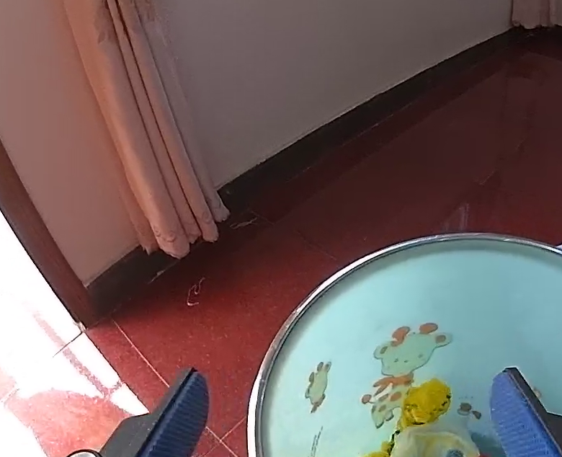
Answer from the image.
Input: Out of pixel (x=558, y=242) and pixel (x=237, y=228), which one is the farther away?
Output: Pixel (x=237, y=228).
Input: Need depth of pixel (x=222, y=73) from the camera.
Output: Approx. 107.2 cm.
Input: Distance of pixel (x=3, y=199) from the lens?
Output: Approx. 80.7 cm.
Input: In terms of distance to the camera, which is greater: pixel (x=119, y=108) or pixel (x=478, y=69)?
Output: Pixel (x=478, y=69).
